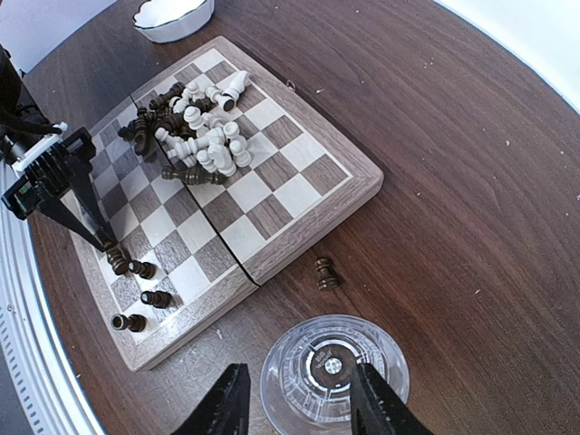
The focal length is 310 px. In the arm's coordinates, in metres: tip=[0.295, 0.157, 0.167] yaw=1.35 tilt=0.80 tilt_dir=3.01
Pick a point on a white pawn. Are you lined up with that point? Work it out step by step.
White pawn: at (204, 159)
Where the gripper would land if lowered straight down: (317, 351)
Error right in the image ≈ -0.089 m
Error up in the image ≈ 0.157 m
Image right, in the arm's axes = (cos(yaw), sin(yaw)) = (cos(1.35), sin(1.35)) = (0.219, 0.976)
Image up, in the arm's axes = (-sin(yaw), cos(yaw)) = (-0.976, 0.219)
Move = error right * image right + error up * image up = -0.089 * (0.219, 0.976) + 0.157 * (-0.976, 0.219) = (-0.173, -0.052) m
Target = tip + move = (0.295, 0.157) + (-0.173, -0.052) = (0.122, 0.105) m
Distance to move = sqrt((-0.173)^2 + (-0.052)^2) = 0.181 m
Lined up (within 0.02 m)? 0.181 >= 0.02, so no
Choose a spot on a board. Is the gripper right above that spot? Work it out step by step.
Board: at (216, 240)
Where the gripper would land if lowered straight down: (317, 351)
Error right in the image ≈ -0.081 m
Error up in the image ≈ 0.092 m
Image right, in the arm's axes = (cos(yaw), sin(yaw)) = (cos(1.35), sin(1.35)) = (0.219, 0.976)
Image up, in the arm's axes = (-sin(yaw), cos(yaw)) = (-0.976, 0.219)
Move = error right * image right + error up * image up = -0.081 * (0.219, 0.976) + 0.092 * (-0.976, 0.219) = (-0.108, -0.059) m
Target = tip + move = (0.295, 0.157) + (-0.108, -0.059) = (0.187, 0.098) m
Distance to move = sqrt((-0.108)^2 + (-0.059)^2) = 0.123 m
Lined up (within 0.02 m)? 0.123 >= 0.02, so no
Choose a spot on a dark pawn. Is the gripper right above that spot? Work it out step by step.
Dark pawn: at (159, 299)
Where the gripper would land if lowered straight down: (317, 351)
Error right in the image ≈ -0.125 m
Error up in the image ≈ 0.040 m
Image right, in the arm's axes = (cos(yaw), sin(yaw)) = (cos(1.35), sin(1.35)) = (0.219, 0.976)
Image up, in the arm's axes = (-sin(yaw), cos(yaw)) = (-0.976, 0.219)
Move = error right * image right + error up * image up = -0.125 * (0.219, 0.976) + 0.040 * (-0.976, 0.219) = (-0.066, -0.113) m
Target = tip + move = (0.295, 0.157) + (-0.066, -0.113) = (0.229, 0.044) m
Distance to move = sqrt((-0.066)^2 + (-0.113)^2) = 0.131 m
Lined up (within 0.02 m)? 0.131 >= 0.02, so no
